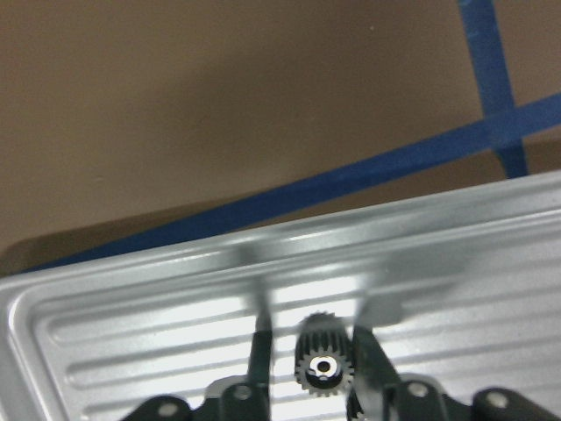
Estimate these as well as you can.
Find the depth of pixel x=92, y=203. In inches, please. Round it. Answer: 6
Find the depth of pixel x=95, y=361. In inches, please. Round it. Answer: 6
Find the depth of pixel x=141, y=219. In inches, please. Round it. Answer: 6
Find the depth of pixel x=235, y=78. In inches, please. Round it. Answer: 5
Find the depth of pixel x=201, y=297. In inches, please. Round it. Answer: 6
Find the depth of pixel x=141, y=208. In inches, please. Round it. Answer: 6
